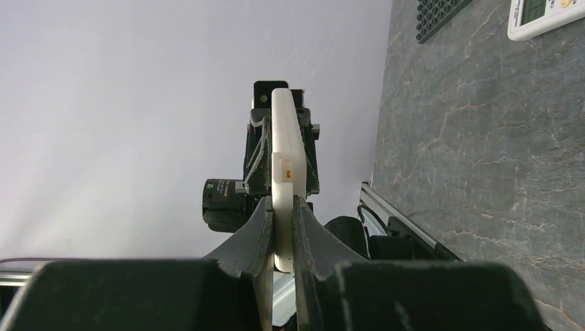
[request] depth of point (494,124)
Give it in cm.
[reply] Approximately 32.9cm
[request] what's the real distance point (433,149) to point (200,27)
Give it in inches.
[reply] Approximately 21.9in
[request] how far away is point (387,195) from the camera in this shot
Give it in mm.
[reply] Approximately 611mm
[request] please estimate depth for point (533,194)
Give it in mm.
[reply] Approximately 275mm
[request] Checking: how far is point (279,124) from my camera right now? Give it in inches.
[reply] Approximately 6.5in
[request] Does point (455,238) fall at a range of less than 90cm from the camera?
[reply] Yes
